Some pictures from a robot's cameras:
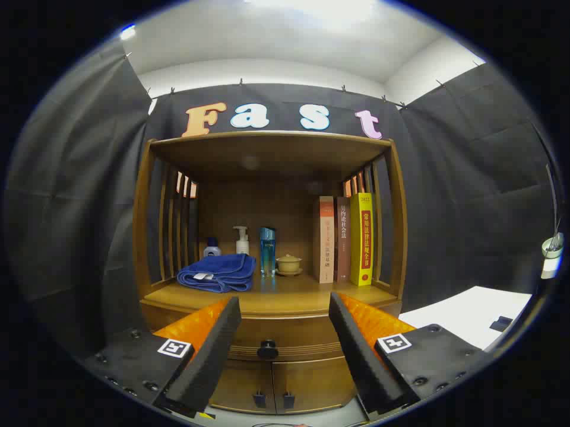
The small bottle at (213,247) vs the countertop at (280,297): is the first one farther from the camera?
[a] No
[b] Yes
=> b
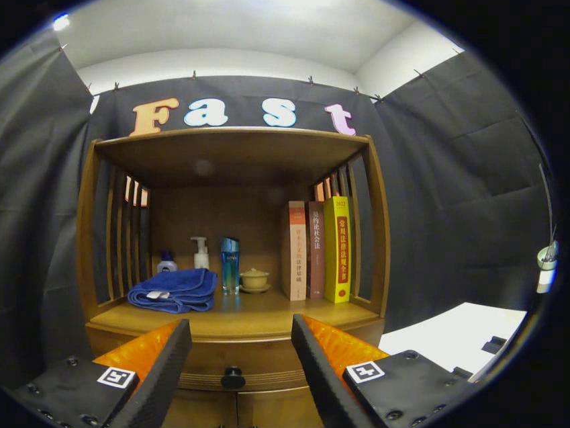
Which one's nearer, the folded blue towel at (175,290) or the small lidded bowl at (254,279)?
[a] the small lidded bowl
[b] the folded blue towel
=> b
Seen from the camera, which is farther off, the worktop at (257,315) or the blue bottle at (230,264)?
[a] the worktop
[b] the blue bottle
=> b
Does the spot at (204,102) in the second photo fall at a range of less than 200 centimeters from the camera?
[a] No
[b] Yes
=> b
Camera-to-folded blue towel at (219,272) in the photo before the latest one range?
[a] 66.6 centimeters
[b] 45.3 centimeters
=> b
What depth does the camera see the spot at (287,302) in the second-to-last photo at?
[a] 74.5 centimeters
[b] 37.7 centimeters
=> b
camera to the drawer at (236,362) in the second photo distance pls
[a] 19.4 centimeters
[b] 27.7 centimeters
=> b
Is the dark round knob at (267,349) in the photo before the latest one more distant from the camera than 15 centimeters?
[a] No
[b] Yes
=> b
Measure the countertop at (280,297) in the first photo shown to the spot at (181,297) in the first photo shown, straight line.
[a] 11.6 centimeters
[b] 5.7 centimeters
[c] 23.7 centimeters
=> c
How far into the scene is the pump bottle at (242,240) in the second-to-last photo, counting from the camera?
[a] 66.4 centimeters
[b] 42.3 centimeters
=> a
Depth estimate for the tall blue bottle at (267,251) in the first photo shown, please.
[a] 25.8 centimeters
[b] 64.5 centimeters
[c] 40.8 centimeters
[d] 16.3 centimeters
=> b
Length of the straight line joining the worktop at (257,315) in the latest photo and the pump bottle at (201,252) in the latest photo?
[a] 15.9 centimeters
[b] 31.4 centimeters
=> b
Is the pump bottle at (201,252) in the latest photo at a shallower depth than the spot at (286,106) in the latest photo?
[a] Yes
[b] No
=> a
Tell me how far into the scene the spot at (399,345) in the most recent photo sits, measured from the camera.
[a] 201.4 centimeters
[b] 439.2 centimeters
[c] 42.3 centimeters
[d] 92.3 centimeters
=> c
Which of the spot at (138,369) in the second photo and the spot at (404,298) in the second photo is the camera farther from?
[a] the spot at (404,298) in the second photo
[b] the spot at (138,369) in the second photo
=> a
